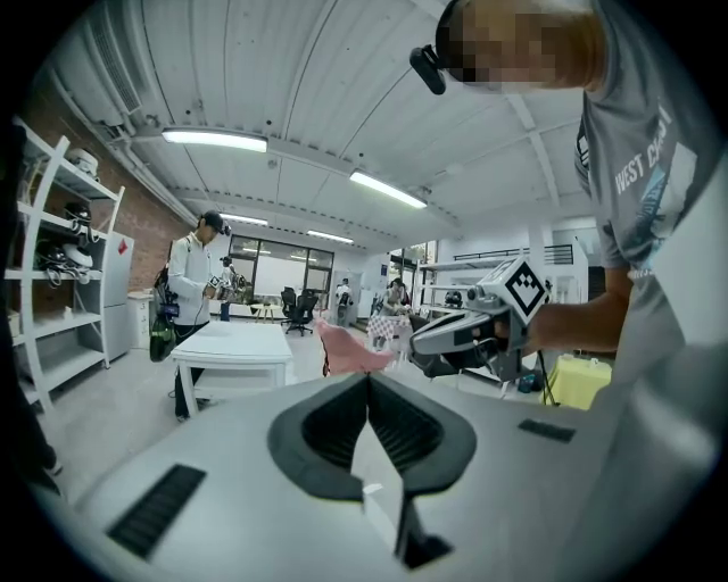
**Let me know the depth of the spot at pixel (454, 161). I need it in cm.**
167.3 centimetres

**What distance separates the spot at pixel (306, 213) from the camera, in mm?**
3510 millimetres

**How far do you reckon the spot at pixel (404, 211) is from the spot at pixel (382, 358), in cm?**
283.4 centimetres

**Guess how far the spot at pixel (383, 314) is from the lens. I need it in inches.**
118.9 inches

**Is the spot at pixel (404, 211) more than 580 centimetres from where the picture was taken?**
No

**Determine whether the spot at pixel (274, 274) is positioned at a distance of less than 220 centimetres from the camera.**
No

